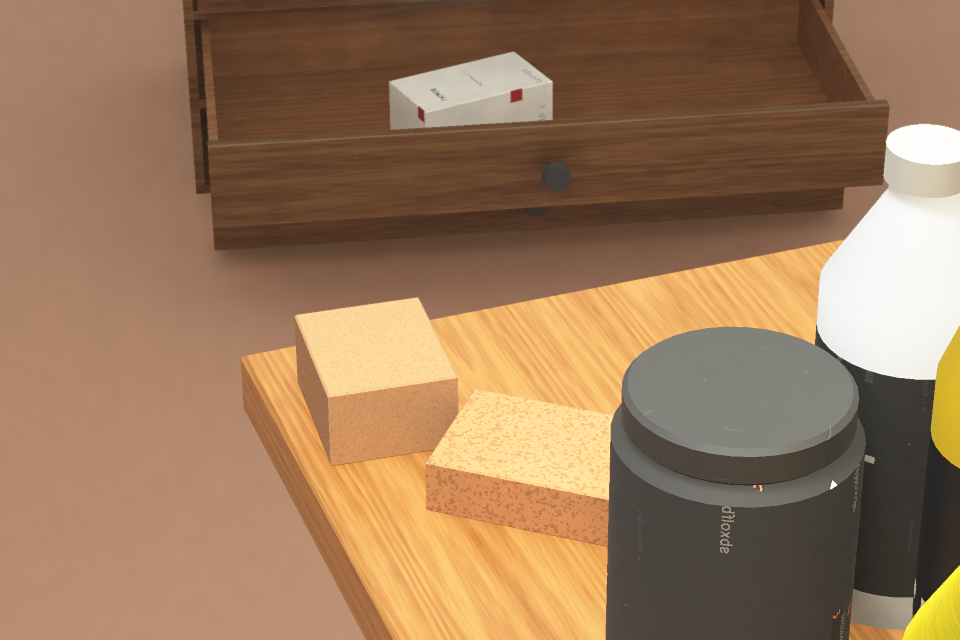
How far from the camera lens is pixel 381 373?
1.053m

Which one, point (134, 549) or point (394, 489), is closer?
point (394, 489)

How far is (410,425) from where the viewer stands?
41.59 inches

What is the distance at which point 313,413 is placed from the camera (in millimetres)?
1080

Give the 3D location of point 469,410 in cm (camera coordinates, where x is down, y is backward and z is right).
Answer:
(3.7, -104.9, -0.4)

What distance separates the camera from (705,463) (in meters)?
0.866

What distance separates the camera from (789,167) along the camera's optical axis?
2.423m

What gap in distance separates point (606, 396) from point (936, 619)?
53.2cm

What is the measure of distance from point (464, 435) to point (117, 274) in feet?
5.035

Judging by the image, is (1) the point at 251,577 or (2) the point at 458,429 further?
(1) the point at 251,577

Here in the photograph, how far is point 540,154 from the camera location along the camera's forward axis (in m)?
2.383

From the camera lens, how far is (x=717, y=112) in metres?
2.389

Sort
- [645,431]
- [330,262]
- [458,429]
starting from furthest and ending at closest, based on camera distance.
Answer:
[330,262]
[458,429]
[645,431]

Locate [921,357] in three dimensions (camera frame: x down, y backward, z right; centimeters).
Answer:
(1.3, -90.2, 15.4)

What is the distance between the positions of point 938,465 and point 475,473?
215 millimetres

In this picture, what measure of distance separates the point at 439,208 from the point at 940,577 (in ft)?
5.071

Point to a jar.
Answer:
(734, 491)

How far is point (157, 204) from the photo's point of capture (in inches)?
104.19
